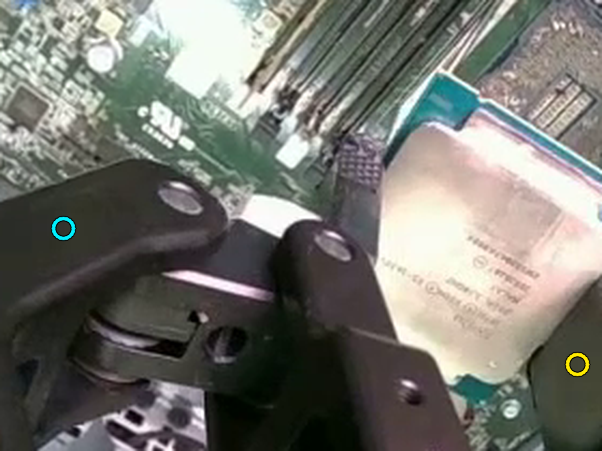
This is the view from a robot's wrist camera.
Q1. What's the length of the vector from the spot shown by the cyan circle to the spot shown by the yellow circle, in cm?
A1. 8.8

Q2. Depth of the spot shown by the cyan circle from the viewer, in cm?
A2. 9.3

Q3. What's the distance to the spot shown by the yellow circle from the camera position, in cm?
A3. 13.9

